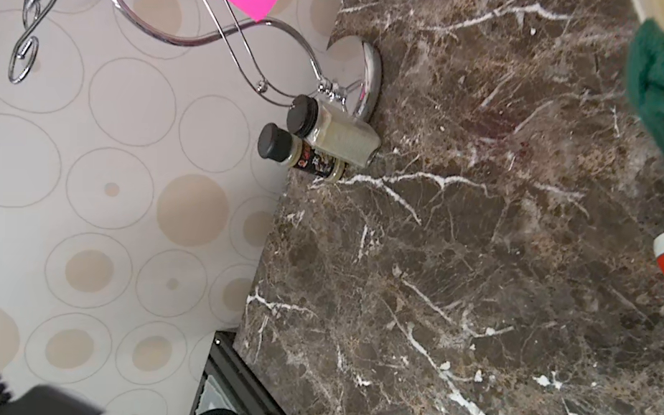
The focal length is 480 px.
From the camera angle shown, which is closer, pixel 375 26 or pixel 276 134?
pixel 276 134

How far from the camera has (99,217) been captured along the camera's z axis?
69.7cm

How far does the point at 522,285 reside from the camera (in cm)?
39.3

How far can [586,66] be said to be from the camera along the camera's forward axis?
0.399 m

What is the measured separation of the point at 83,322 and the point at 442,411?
53.6 centimetres

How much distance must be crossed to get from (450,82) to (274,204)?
0.395 m

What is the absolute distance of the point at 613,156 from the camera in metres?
0.360

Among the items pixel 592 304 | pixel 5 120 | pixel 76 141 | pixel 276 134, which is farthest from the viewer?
pixel 76 141

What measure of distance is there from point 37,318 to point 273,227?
330 millimetres

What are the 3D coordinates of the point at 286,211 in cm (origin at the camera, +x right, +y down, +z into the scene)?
(-6.3, 0.9, 73.4)

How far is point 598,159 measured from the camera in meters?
0.369

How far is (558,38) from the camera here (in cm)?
42.9

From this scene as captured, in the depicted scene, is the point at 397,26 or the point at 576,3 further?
the point at 397,26

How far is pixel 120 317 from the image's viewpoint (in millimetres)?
741

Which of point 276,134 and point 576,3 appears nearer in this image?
point 576,3

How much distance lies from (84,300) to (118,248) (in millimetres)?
82

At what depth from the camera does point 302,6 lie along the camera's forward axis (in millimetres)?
779

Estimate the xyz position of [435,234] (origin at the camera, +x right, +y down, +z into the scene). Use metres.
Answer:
(0.109, 0.027, 0.489)

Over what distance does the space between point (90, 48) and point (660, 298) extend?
66.4 cm

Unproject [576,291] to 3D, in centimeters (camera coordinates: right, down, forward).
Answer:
(19.4, 6.1, 35.5)

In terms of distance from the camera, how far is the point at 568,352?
13.66 inches

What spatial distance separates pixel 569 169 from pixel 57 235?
0.625 m

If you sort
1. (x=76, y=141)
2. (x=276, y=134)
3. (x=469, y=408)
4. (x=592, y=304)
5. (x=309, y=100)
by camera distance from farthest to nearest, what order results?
(x=76, y=141) → (x=276, y=134) → (x=309, y=100) → (x=469, y=408) → (x=592, y=304)
